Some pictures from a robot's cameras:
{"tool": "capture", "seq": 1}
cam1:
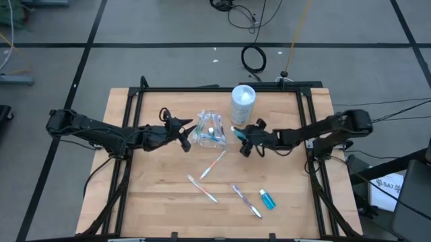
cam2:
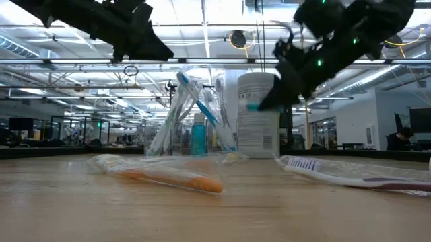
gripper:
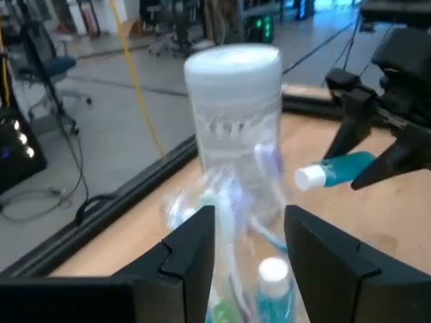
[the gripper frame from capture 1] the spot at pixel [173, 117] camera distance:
276.5 centimeters
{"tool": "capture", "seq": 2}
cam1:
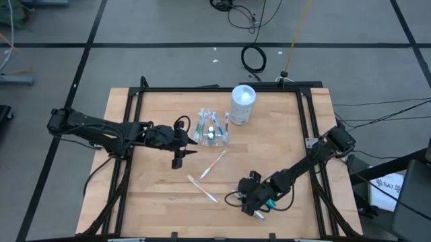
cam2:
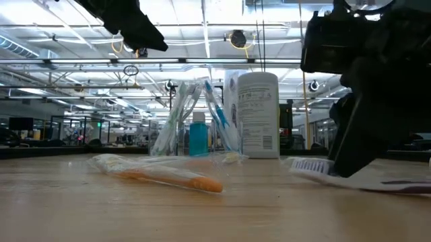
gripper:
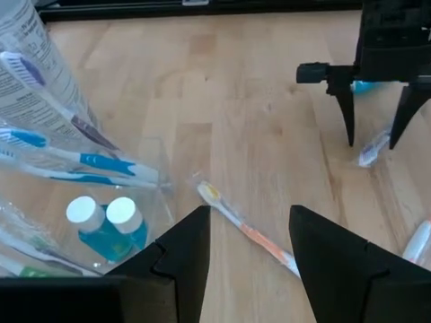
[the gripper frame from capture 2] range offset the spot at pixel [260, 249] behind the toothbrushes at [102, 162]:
4.0 centimeters
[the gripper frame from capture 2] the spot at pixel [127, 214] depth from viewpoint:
21.4 centimeters
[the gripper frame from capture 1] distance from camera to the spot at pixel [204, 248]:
8.0 centimeters
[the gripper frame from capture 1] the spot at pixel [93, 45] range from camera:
507.2 centimeters
